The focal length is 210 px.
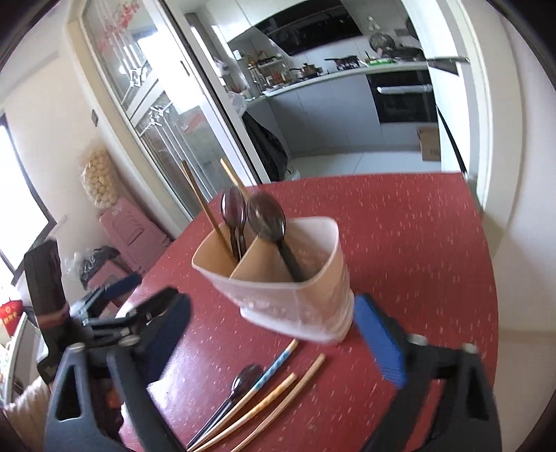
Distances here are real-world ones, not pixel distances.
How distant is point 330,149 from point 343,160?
0.23 meters

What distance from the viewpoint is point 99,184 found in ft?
3.56

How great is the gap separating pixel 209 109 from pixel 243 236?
1.620 ft

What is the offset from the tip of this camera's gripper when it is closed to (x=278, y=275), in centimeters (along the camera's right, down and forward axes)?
(0.6, 0.5, 10.1)

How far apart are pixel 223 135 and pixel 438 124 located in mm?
1656

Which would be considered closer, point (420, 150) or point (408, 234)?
point (408, 234)

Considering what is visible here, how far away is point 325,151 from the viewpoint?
1.96 m

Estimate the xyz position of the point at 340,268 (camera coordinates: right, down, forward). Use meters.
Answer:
(0.055, 0.026, 0.169)

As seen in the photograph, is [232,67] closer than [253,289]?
No

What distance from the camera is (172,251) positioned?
0.57 m

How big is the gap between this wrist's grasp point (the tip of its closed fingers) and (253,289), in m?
0.05

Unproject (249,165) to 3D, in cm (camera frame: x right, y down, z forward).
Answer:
(-7.3, -22.5, 64.4)

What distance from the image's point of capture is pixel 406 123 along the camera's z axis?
129.6cm

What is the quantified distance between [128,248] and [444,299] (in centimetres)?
164.0

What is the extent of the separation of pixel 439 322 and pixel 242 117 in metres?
0.98

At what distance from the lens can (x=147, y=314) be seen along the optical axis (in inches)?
5.57

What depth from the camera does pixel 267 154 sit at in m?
0.93

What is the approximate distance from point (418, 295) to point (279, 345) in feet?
0.62

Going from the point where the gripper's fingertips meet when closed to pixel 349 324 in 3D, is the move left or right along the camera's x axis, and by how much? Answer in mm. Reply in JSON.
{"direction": "right", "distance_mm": 86}

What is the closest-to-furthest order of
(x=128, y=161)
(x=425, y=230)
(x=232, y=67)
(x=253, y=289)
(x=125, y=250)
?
(x=253, y=289), (x=425, y=230), (x=128, y=161), (x=125, y=250), (x=232, y=67)

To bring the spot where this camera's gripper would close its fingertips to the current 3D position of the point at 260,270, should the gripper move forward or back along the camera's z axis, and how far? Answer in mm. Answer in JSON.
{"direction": "forward", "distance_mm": 87}

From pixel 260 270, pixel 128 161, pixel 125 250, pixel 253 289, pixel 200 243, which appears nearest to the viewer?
pixel 253 289

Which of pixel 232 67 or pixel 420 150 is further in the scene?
pixel 232 67

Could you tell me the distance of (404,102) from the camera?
1.17 metres

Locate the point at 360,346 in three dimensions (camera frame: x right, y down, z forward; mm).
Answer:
(100, 124, 207)

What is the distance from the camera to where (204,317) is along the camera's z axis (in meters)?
0.34

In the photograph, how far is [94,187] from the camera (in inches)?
42.00
